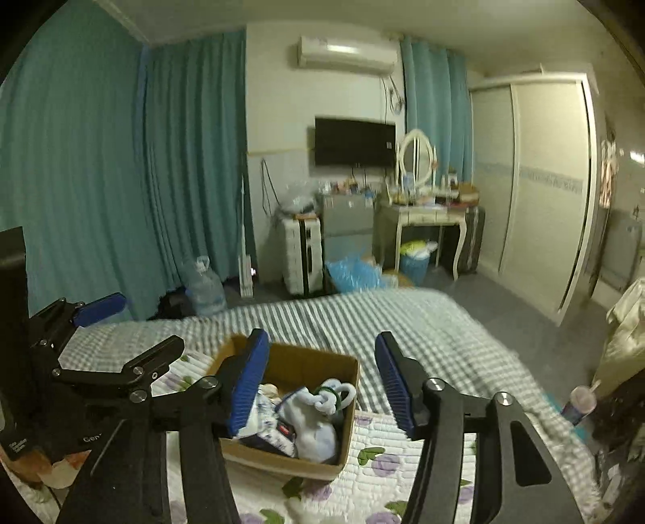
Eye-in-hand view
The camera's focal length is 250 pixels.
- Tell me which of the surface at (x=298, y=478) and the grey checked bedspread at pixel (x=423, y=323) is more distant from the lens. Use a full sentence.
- Between the surface at (x=298, y=478) and the grey checked bedspread at pixel (x=423, y=323), the one lying at greater depth is the grey checked bedspread at pixel (x=423, y=323).
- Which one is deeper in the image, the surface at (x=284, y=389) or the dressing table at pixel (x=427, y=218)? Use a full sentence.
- Of the dressing table at pixel (x=427, y=218) and the surface at (x=284, y=389), the one farther from the camera is the dressing table at pixel (x=427, y=218).
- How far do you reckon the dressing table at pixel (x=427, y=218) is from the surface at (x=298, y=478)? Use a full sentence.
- Taking depth into account, the dressing table at pixel (x=427, y=218) and the surface at (x=298, y=478) are 1.99 meters apart.
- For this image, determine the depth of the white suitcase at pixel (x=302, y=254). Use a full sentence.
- The photo places the white suitcase at pixel (x=302, y=254) at a depth of 1.80 meters.
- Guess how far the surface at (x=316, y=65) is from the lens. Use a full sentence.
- From the lens, the surface at (x=316, y=65) is about 1.54 meters away.
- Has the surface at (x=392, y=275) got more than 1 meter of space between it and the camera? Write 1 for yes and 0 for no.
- 1
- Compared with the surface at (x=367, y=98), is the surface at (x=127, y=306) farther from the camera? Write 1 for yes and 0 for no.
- 0
